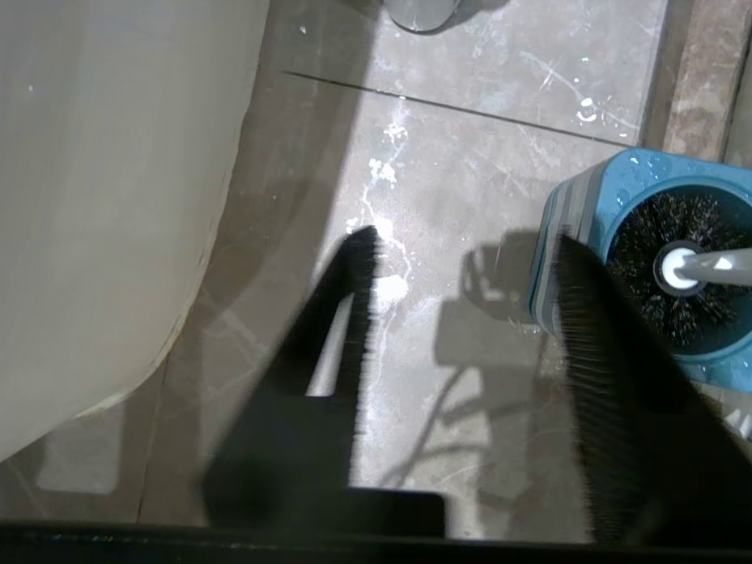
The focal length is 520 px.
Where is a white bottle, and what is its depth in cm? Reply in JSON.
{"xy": [422, 6], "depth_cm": 36.6}
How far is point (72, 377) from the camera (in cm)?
30.4
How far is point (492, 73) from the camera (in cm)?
39.7
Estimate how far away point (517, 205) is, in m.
0.402
